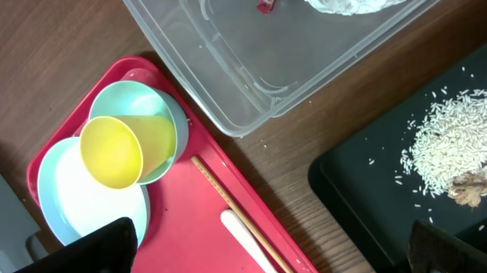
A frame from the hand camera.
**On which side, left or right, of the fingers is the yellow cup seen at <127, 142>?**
Easy: left.

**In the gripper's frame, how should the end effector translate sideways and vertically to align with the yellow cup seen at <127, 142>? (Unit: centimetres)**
It's 15.5 centimetres to the left and 6.8 centimetres down.

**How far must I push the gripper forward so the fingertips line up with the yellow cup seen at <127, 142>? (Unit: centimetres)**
Approximately 19.5 centimetres.

